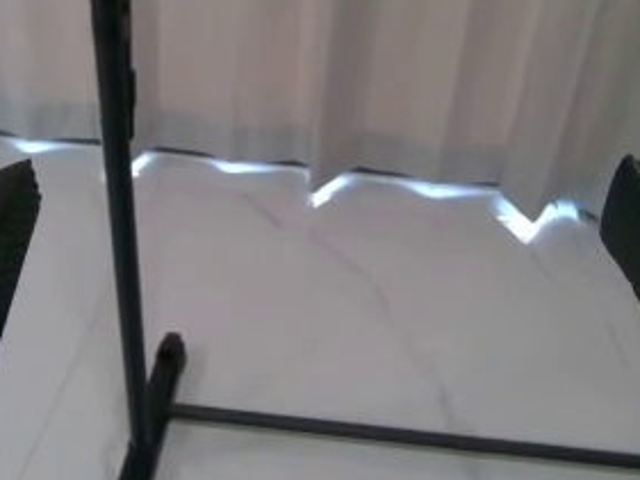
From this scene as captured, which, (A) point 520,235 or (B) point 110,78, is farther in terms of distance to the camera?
(A) point 520,235

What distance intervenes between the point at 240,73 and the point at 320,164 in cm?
23.0

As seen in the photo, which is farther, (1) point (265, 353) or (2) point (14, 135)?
(2) point (14, 135)

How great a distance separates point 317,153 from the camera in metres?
1.40

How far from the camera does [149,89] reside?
4.556 feet

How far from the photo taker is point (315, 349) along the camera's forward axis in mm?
1130

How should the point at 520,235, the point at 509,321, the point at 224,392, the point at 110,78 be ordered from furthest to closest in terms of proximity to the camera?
the point at 520,235
the point at 509,321
the point at 224,392
the point at 110,78

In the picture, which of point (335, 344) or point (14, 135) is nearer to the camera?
point (335, 344)

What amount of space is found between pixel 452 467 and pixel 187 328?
43.2 centimetres

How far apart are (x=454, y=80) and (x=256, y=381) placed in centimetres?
66.2

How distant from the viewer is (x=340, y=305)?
47.84 inches

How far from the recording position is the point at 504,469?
99.0cm

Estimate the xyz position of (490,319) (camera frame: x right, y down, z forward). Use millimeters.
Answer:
(274, 128, 1228)

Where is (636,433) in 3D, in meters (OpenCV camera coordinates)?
(0.436, 0.267, 1.069)

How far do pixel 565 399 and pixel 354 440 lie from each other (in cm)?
32.8

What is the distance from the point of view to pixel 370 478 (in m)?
0.96

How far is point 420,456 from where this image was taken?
0.99m

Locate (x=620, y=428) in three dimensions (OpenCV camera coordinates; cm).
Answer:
(41.6, 26.2, 107.4)

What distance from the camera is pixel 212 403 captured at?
1.03 meters

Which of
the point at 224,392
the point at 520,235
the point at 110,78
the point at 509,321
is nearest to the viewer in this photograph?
the point at 110,78

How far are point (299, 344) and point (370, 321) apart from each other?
0.420 ft

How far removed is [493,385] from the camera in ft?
3.64

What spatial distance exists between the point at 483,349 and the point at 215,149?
0.66 m
